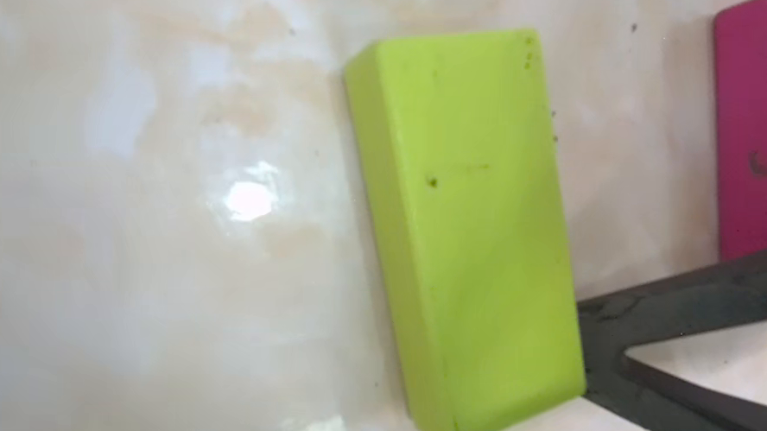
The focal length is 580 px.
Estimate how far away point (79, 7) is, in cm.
7.8
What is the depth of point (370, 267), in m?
0.100
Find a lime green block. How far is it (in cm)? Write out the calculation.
Pixel: (453, 119)
Endpoints: (379, 252), (563, 217)
Size in pixels = sqrt((563 - 379)^2 + (252 - 217)^2) = 187 px
Actual size ≈ 3.1 cm
Depth = focal length * actual size / size in pixels = 580 * 3.1 / 187 = 9.6 cm
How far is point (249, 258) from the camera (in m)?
0.091
